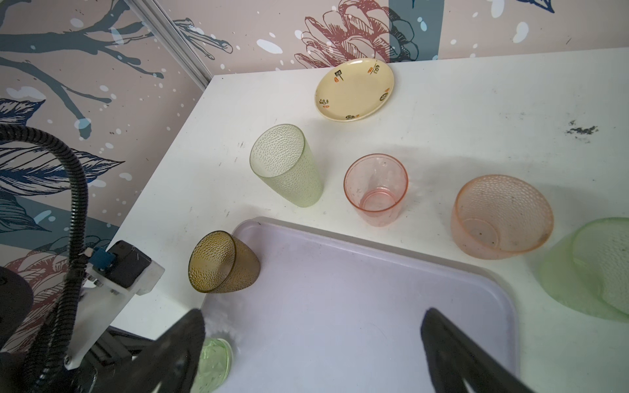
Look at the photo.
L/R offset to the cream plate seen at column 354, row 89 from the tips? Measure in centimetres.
8.0 centimetres to the right
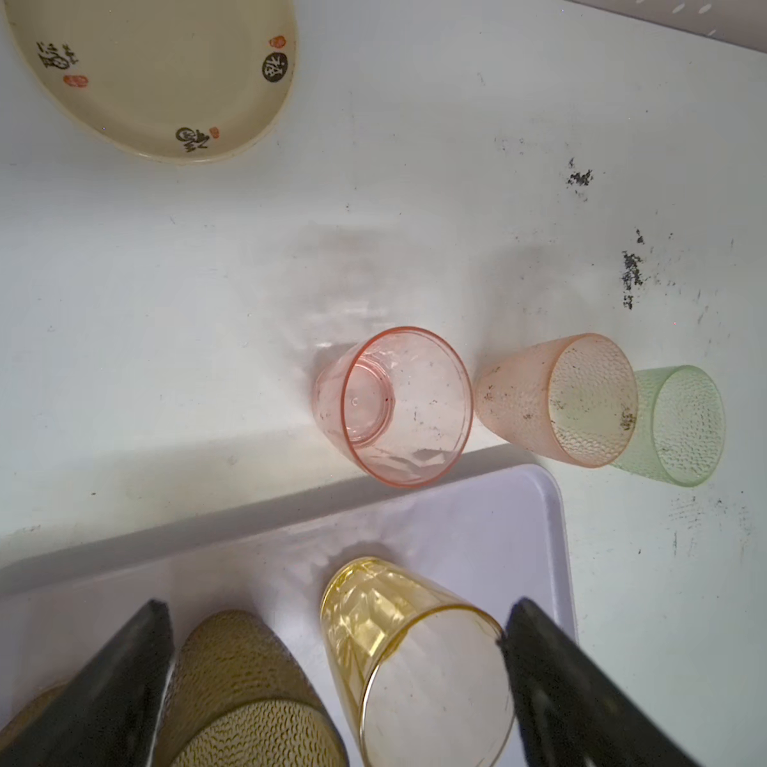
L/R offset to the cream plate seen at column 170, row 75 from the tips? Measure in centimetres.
9.5 centimetres to the left
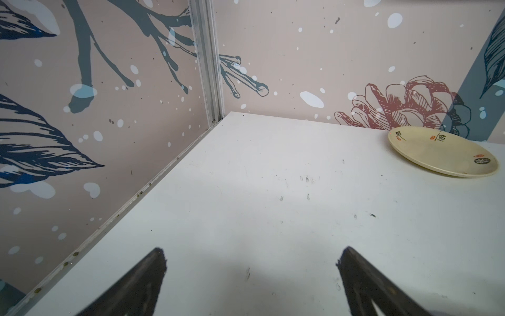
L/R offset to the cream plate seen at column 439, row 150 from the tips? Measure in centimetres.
36.2 centimetres to the right
